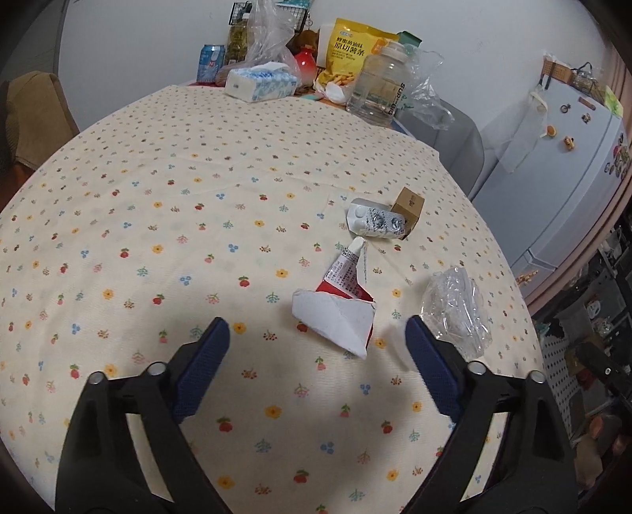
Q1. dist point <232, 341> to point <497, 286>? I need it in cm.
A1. Best guess: 29.2 cm.

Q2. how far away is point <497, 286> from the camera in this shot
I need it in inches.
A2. 9.3 in from the camera.

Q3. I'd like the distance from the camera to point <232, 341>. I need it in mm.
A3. Somewhere near 121 mm.

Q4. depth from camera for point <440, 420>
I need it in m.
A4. Maybe 0.116 m.

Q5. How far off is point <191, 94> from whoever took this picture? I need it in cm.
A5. It's roughly 38.2 cm from the lens.

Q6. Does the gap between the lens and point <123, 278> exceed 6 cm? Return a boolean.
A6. true

